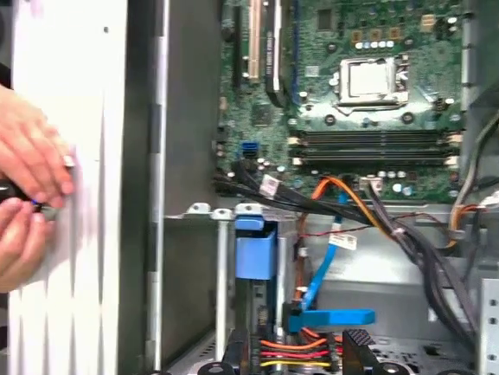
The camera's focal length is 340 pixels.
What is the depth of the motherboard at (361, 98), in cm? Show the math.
Physical span ≈ 24.3 cm
Endpoints: (221, 96), (460, 101)
Apparent span = √((460 - 221)² + (101 - 96)²) = 239 px
Distance = focal length · physical span / apparent span = 340 · 24.3 / 239 = 34.6 cm
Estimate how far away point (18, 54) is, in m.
0.453
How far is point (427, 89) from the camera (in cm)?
33.2
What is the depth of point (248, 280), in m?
0.225
